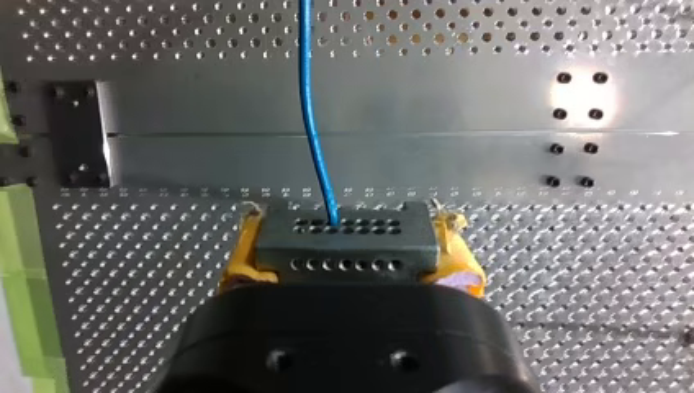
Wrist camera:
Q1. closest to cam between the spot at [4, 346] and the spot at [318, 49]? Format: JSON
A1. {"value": "spot at [318, 49]"}

